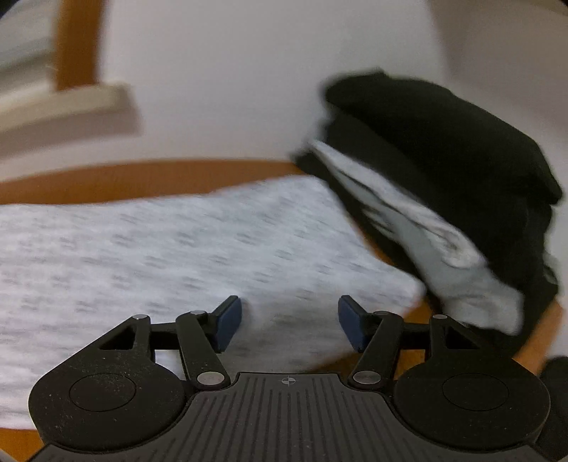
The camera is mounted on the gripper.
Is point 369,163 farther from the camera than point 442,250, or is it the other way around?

Point 369,163

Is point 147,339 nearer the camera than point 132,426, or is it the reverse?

Point 132,426

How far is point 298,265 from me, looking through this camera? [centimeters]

20.4 centimetres

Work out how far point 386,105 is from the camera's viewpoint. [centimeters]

27.0 centimetres

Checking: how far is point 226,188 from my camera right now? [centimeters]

30.2 centimetres

